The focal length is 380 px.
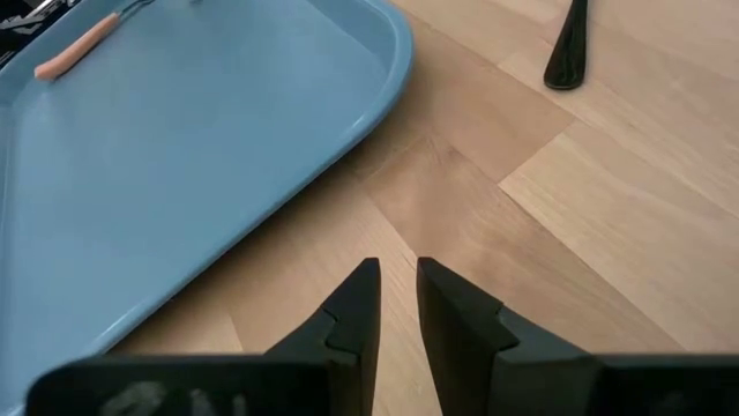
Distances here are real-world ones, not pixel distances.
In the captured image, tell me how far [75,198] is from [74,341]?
0.410 ft

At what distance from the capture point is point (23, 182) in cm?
33.4

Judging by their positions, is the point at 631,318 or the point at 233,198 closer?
the point at 631,318

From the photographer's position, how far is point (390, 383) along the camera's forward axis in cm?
14.7

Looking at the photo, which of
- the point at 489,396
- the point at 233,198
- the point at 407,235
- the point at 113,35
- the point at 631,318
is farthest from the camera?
the point at 113,35

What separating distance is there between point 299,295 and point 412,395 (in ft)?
0.22

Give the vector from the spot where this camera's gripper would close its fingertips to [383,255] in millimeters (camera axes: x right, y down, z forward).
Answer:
(-3, 5, 62)

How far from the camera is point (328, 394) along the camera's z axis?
0.112 ft

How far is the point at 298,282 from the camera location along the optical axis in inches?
7.10

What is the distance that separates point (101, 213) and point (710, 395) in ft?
1.05

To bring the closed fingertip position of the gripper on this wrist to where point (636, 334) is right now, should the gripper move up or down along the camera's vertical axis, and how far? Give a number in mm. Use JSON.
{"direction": "down", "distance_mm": 26}

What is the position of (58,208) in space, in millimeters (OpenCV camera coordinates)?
(-243, 3, 290)

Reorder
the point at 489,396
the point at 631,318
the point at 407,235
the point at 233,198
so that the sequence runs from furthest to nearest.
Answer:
the point at 233,198
the point at 407,235
the point at 631,318
the point at 489,396

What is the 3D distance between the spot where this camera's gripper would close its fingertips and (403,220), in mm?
68

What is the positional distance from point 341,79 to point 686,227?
182mm

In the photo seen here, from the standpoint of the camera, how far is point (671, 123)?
15.5cm

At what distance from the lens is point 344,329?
0.06 metres

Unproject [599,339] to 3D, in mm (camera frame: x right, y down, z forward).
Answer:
(81, 47, 129)

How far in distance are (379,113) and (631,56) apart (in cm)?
12.3

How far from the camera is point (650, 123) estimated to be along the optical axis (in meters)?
0.16

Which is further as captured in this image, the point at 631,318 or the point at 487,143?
the point at 487,143

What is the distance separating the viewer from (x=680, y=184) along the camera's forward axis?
0.468ft

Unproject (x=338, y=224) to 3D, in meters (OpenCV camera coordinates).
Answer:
(-0.015, 0.010, 0.187)

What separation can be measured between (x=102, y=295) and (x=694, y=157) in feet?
1.01

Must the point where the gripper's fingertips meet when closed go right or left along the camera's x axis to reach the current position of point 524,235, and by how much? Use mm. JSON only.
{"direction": "right", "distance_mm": 55}

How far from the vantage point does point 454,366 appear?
0.07 meters

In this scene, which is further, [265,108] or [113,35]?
[113,35]
